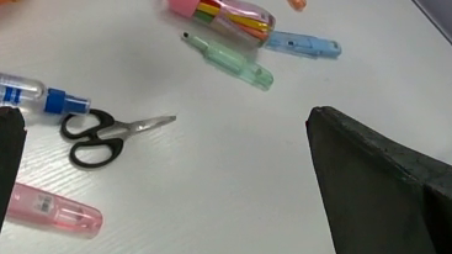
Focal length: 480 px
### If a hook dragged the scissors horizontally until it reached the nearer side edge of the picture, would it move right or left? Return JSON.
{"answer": "left"}

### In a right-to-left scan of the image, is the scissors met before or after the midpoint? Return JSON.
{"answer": "after"}

